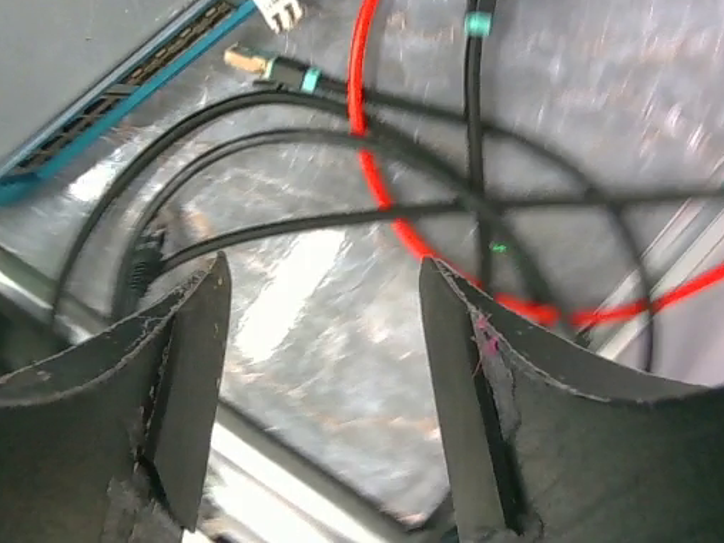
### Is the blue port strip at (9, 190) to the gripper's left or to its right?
left

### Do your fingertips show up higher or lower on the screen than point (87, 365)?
higher

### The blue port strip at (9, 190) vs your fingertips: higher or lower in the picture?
higher

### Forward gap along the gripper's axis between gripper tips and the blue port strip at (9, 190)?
about 9.7 cm

